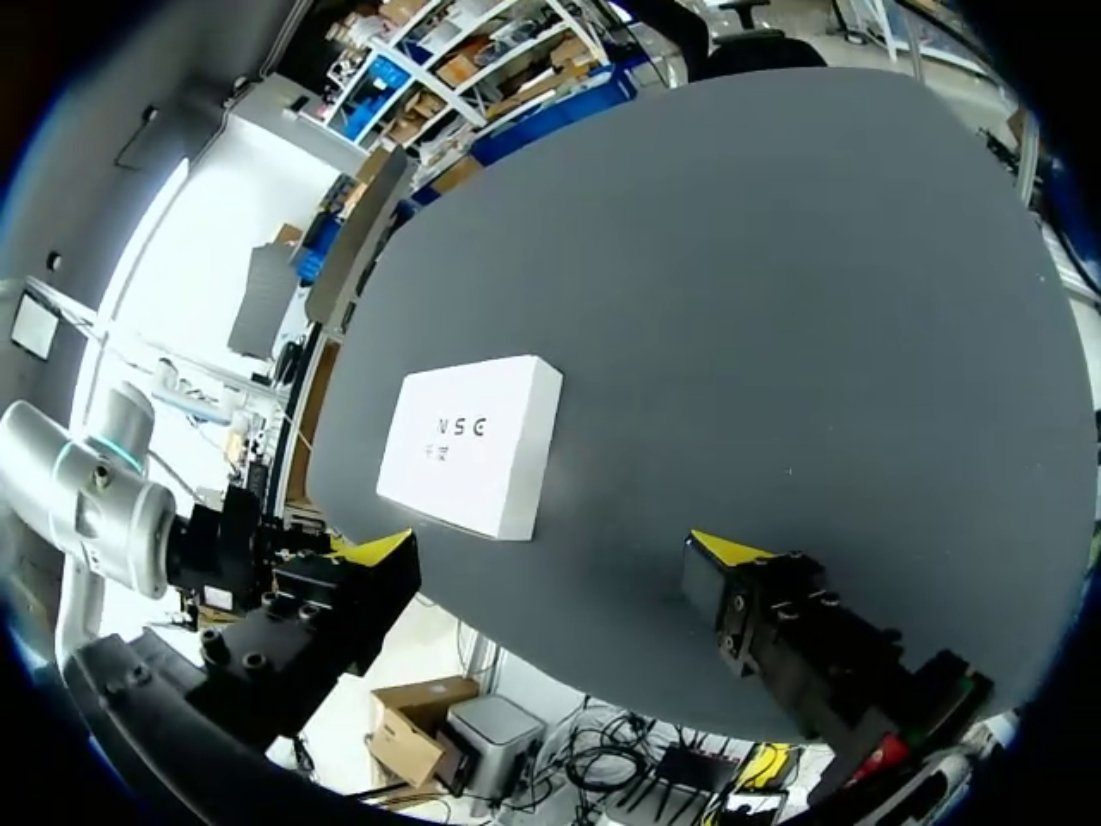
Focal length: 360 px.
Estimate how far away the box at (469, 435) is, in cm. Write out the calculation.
Actual span ≈ 13.8 cm
Opposite edges: (451, 524), (485, 361)
Apparent span = √((485 − 451)² + (524 − 361)²) = 167 px
Distance from the camera = focal length × actual span / apparent span = 360 × 13.8 / 167 = 29.7 cm
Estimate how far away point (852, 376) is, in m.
0.164
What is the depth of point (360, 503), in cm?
45.8
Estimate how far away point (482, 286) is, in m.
0.426
